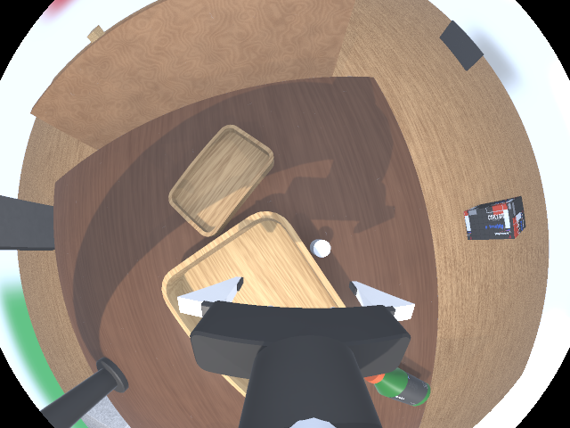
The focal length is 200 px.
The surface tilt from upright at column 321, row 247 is 90 degrees.
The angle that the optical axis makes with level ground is 84 degrees.
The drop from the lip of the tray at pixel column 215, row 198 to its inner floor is 1.3 cm.
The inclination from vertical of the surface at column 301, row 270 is 90 degrees.
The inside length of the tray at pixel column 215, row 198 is 12.7 cm.
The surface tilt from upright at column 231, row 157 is 90 degrees.
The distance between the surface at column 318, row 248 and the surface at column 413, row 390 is 29.9 cm.
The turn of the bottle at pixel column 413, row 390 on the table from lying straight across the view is 41 degrees.
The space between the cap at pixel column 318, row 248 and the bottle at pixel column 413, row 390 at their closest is 19.4 cm.
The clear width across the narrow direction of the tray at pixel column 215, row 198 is 7.8 cm.
